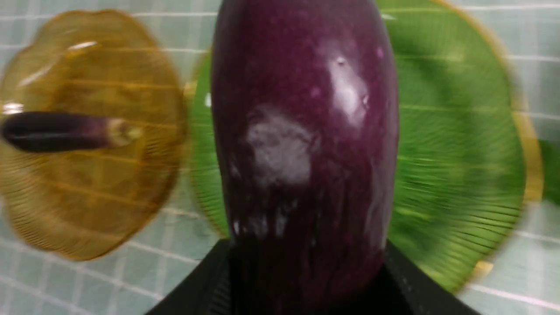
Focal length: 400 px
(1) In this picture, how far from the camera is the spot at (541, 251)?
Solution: The spot at (541, 251) sits about 255 mm away.
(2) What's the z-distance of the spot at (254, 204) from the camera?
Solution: It's about 83 mm away.
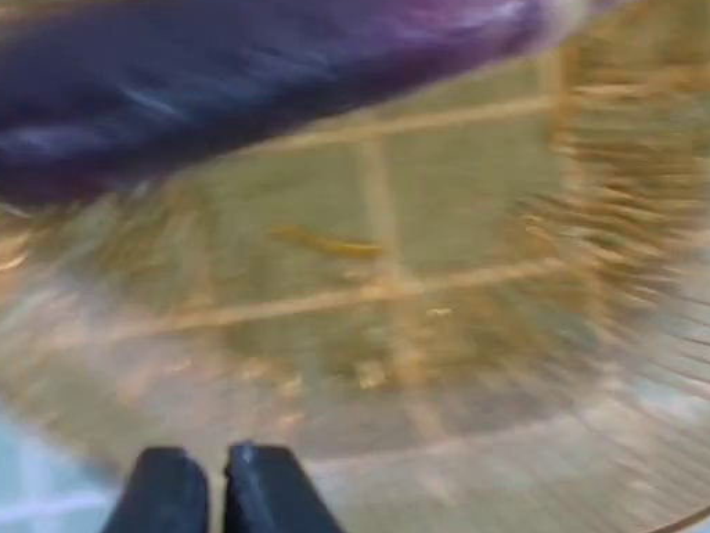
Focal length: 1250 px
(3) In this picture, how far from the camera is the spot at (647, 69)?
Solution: The spot at (647, 69) sits about 321 mm away.
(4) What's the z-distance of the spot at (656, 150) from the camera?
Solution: It's about 322 mm away.
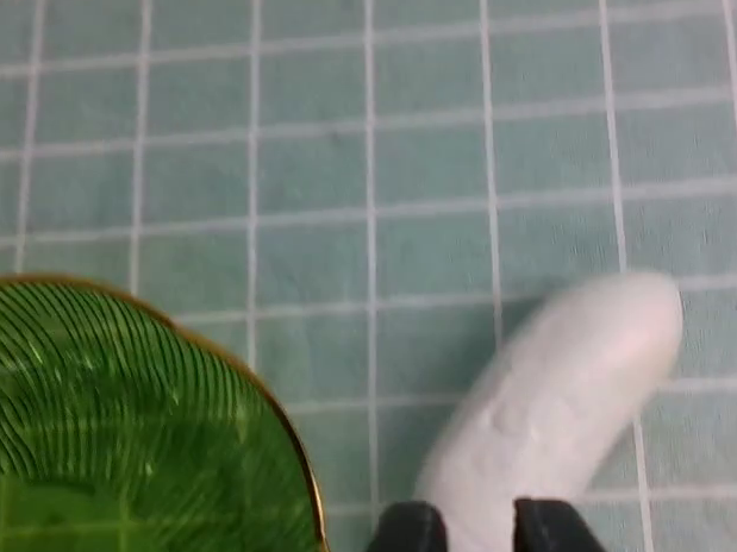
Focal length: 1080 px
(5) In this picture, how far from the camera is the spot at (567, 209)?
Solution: The spot at (567, 209) sits about 398 mm away.
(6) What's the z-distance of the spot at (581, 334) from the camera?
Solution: It's about 336 mm away.
